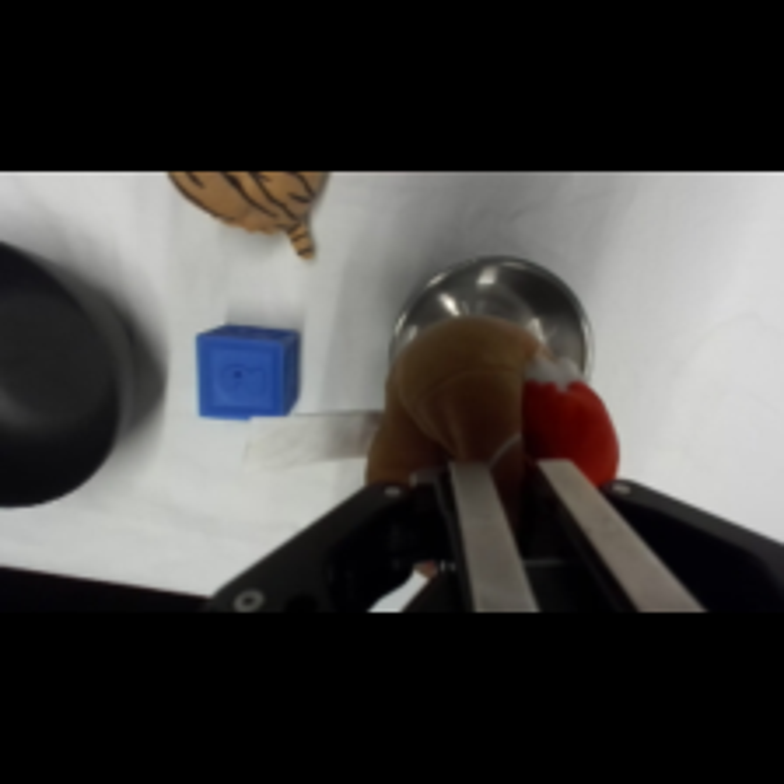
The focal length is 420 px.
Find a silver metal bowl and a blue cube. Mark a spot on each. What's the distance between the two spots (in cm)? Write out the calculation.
Silver metal bowl: pixel (495, 299), depth ≈ 29.0 cm
Blue cube: pixel (246, 372), depth ≈ 27.0 cm
Offset across the image ≈ 17.1 cm
Depth offset = 29.0 - 27.0 = 2.0 cm
Total distance = sqrt(offset across the image^2 + depth offset^2) = sqrt(17.1^2 + 2.0^2) = 17.2 cm
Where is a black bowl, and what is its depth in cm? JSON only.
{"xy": [61, 400], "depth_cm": 31.8}
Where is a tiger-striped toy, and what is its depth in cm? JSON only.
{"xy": [257, 197], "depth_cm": 23.3}
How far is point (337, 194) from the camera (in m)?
0.286
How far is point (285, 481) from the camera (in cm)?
34.3
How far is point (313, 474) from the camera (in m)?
0.342
